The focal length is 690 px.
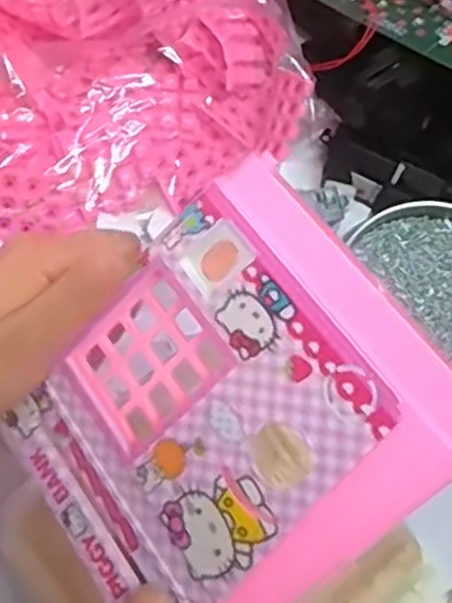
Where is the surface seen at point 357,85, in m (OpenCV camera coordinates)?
(0.080, -0.132, 0.410)

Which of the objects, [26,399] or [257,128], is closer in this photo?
[26,399]

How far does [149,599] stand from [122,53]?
325 mm

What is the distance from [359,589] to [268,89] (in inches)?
12.08

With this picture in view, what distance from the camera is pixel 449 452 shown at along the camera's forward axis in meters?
0.242

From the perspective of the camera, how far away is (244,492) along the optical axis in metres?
0.259

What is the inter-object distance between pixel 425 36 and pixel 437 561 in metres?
0.309

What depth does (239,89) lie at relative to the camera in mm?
463

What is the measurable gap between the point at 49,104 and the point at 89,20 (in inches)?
2.64

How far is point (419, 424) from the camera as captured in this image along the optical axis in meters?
0.245

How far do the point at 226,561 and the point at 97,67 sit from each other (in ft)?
1.022

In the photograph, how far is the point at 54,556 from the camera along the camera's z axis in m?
0.374

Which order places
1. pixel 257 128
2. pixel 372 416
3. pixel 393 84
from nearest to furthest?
pixel 372 416 < pixel 393 84 < pixel 257 128

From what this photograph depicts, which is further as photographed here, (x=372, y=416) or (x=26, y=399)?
(x=26, y=399)

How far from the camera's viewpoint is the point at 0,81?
1.311 ft

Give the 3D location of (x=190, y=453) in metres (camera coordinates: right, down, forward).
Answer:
(-0.014, 0.054, 0.266)

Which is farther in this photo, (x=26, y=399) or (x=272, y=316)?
(x=26, y=399)

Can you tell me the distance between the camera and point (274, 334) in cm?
25.2

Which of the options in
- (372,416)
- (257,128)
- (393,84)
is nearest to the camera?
(372,416)

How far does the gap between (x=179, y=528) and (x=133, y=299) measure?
0.086 m

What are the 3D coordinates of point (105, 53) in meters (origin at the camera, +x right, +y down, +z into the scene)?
(-0.080, -0.165, 0.437)

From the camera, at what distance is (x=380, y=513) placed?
0.820ft

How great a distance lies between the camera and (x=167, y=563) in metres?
0.275
